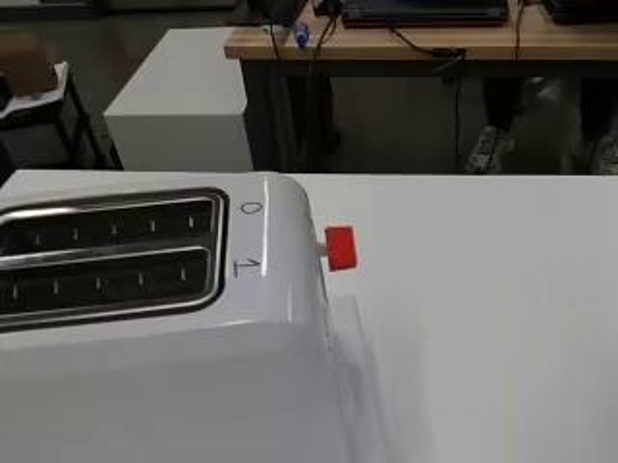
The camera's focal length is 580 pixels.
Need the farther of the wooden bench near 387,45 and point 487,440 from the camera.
The wooden bench near 387,45
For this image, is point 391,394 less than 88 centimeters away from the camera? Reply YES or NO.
YES
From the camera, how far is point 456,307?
Roughly 58.7 centimeters
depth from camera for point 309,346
Roughly 32.3 centimeters
